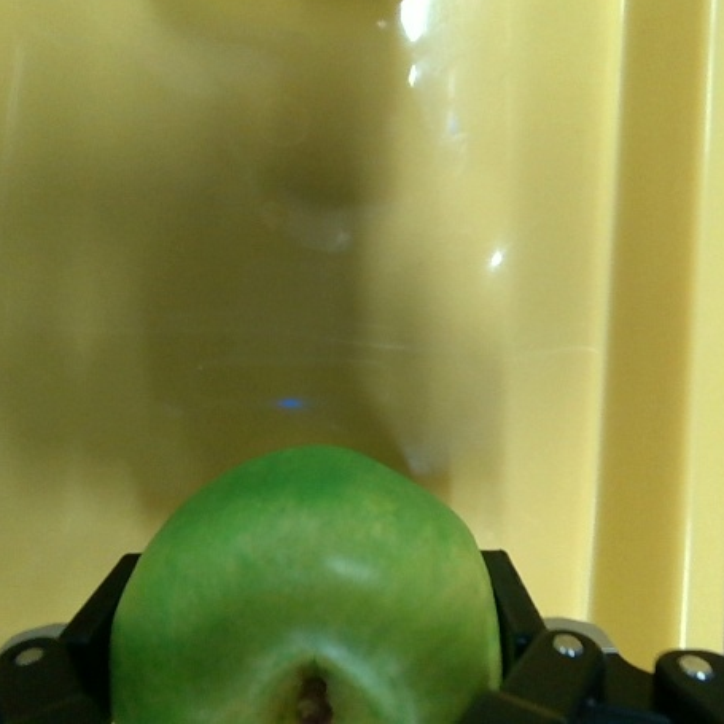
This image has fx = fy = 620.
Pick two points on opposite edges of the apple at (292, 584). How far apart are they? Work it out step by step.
Real size ≈ 6.9 cm
Endpoints: (128, 584), (489, 584)
Size in the image = 489 - 128 = 361 px
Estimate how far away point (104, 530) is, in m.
0.177
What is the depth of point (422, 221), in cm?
19.0
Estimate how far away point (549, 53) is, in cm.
19.7
